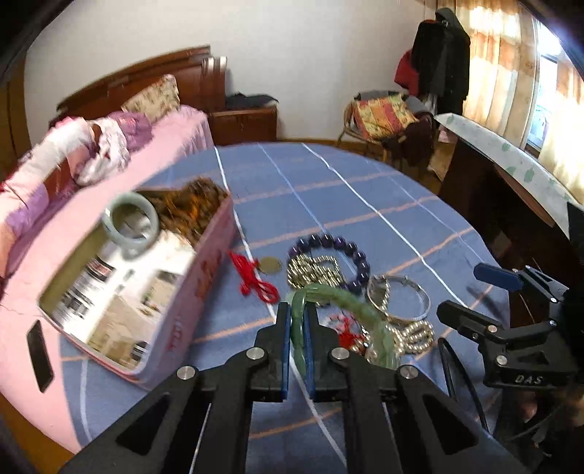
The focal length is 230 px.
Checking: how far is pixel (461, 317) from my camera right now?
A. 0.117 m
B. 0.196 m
A. 0.117 m
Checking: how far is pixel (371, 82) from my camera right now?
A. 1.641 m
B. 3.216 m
A. 1.641 m
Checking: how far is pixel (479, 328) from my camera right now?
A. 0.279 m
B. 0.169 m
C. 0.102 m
C. 0.102 m
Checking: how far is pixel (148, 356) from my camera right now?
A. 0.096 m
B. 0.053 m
A. 0.096 m
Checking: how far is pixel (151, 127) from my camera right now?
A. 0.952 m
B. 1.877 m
A. 0.952 m
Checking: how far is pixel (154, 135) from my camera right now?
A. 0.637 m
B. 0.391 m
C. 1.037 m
C. 1.037 m
